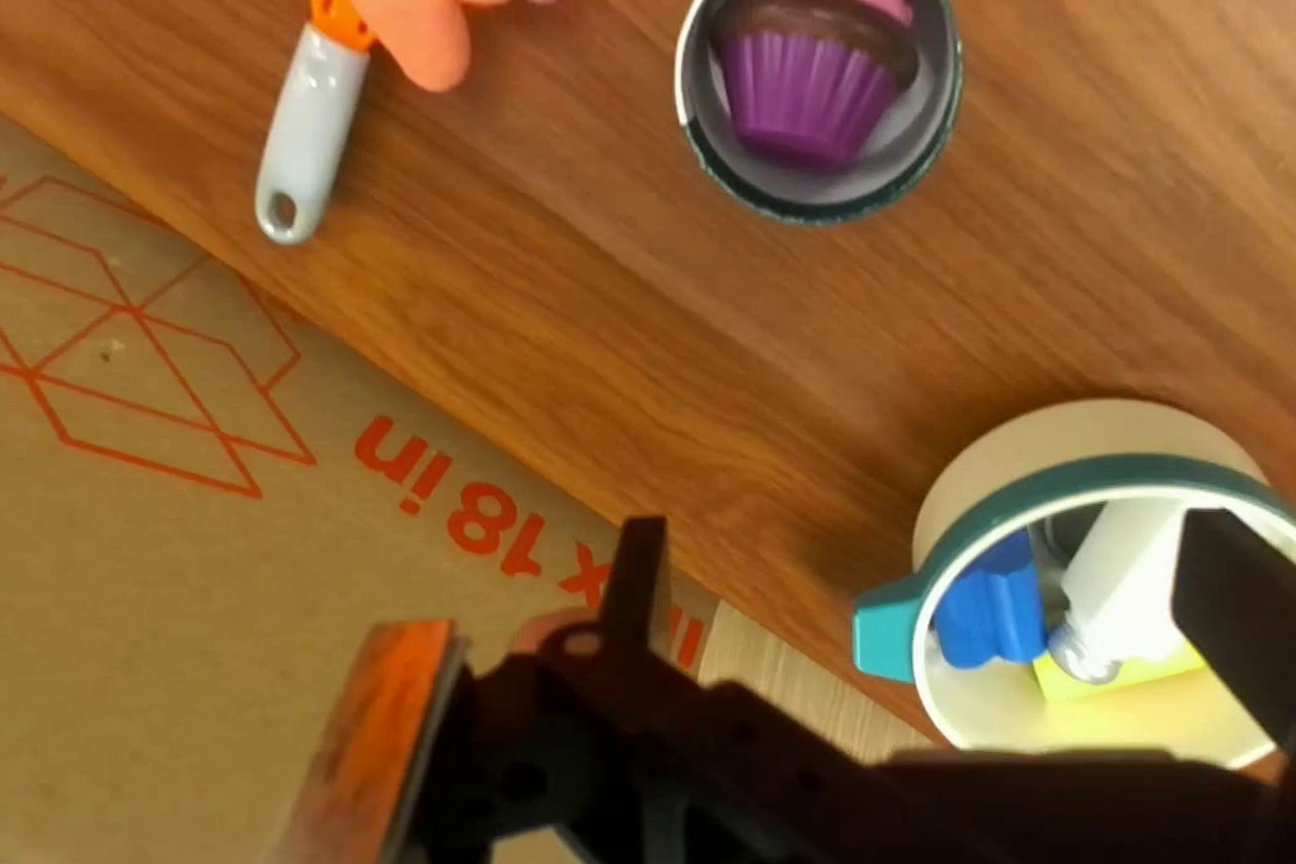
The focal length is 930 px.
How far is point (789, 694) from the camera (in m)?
0.404
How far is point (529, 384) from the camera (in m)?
0.327
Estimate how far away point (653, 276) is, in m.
0.301
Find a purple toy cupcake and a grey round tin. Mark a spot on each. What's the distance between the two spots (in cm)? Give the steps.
Purple toy cupcake: pixel (812, 45), depth ~ 20.9 cm
Grey round tin: pixel (801, 197), depth ~ 23.0 cm
Difference in the image plane ~ 2.9 cm
Depth difference = 23.0 - 20.9 = 2.1 cm
Straight-line distance = sqrt(difference in the image plane**2 + depth difference**2) = sqrt(2.9**2 + 2.1**2) = 3.6 cm
